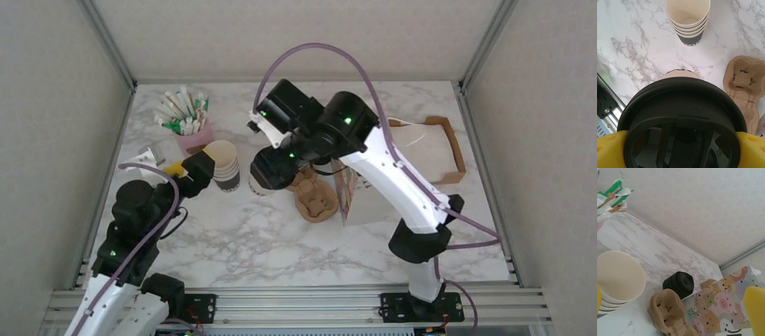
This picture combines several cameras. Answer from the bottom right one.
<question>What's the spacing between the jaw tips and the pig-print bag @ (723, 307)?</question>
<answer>36.1 cm</answer>
